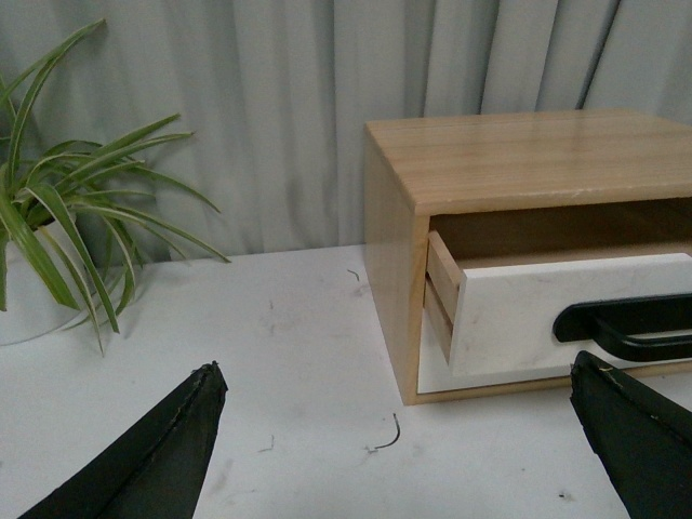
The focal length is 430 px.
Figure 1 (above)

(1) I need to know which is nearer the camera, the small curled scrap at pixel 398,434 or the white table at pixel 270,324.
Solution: The small curled scrap.
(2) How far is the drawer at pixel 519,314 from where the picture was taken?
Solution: 25.3 centimetres.
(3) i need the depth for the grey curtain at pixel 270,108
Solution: 54.0 centimetres.
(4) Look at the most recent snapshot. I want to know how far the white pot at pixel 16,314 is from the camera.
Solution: 47.0 centimetres.
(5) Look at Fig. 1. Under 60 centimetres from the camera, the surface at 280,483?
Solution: Yes.
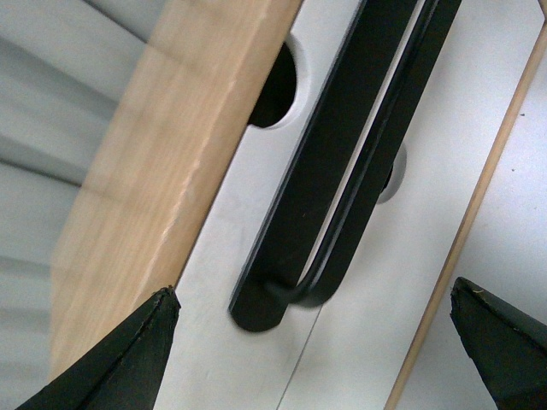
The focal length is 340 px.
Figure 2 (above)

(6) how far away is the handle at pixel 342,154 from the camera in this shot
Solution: 14.2 centimetres.
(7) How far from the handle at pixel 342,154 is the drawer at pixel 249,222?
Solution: 4.8 centimetres.
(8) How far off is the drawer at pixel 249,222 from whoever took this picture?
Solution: 13.7 centimetres.
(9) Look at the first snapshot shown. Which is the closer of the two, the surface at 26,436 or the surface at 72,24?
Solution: The surface at 26,436.
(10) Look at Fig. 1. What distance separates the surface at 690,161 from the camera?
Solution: 36.2 centimetres.
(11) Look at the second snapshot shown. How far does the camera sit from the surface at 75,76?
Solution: 34.4 centimetres.
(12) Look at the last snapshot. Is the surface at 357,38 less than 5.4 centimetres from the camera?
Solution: No.
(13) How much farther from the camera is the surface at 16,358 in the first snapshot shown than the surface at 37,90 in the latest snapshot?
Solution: 12.9 centimetres.
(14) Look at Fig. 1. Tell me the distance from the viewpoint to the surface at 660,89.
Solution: 58.1 centimetres.
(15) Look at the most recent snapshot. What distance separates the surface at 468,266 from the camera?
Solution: 23.6 centimetres.
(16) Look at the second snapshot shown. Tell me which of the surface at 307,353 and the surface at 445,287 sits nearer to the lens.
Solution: The surface at 307,353.
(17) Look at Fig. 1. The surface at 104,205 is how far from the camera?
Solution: 49.9 centimetres.
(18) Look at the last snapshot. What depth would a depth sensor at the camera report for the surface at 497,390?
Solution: 8.4 centimetres.
